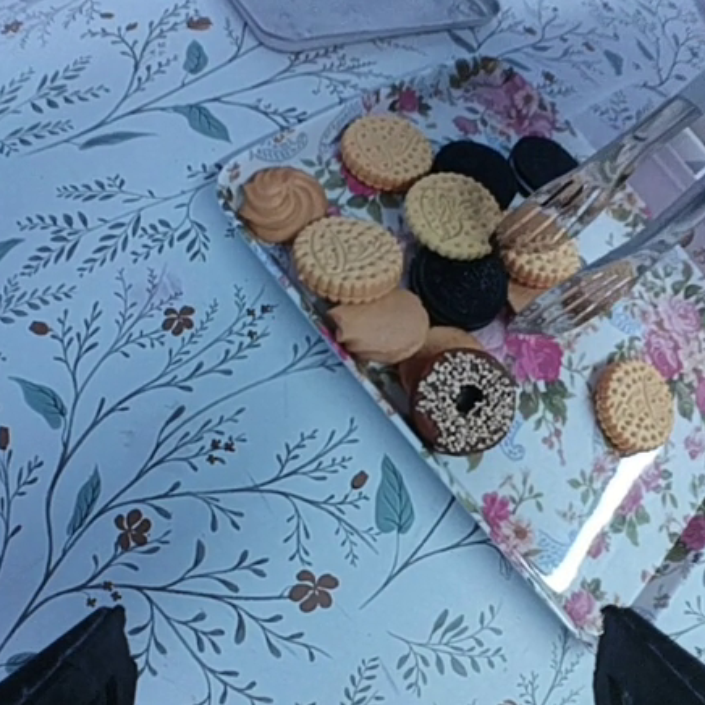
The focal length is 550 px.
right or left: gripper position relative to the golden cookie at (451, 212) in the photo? Left.
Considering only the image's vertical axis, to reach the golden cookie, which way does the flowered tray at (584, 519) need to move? Up.
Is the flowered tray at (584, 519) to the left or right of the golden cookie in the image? Right.
